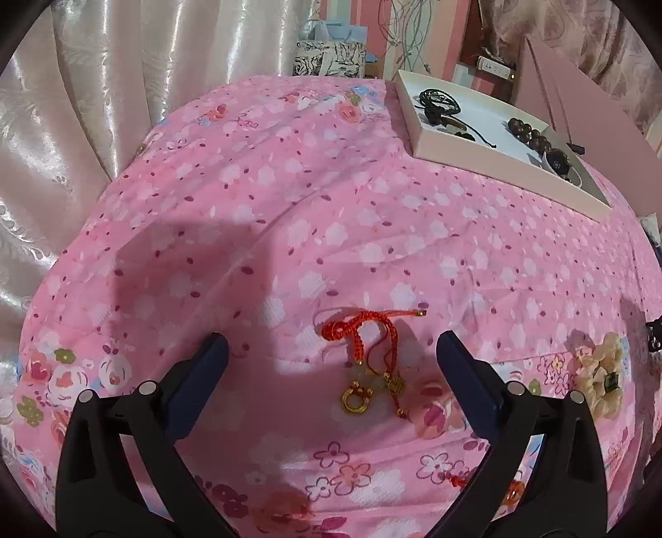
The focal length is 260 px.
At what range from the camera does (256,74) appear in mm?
393

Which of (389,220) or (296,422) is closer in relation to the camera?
(296,422)

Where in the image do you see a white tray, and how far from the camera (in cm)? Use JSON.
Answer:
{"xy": [488, 149], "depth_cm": 19.2}

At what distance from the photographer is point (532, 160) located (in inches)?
10.26

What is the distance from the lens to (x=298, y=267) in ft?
0.470

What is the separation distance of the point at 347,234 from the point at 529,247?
0.159 metres

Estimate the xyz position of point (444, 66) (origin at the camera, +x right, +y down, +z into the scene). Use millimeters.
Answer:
(452, -789, 719)

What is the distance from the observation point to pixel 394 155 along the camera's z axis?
211 mm

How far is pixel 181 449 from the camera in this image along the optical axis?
0.276ft

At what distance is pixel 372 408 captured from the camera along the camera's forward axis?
0.107 m

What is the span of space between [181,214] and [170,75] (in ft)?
0.965

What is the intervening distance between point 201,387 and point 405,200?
17.7cm

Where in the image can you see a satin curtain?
[83, 83]

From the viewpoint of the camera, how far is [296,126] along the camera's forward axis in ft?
0.648

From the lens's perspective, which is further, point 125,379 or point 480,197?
point 480,197

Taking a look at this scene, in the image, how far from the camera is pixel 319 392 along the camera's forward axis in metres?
0.110

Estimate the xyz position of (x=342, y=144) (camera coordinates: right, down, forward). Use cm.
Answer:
(1.1, -11.0, 21.7)

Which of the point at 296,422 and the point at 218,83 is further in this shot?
the point at 218,83

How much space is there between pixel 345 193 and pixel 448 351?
0.379 ft
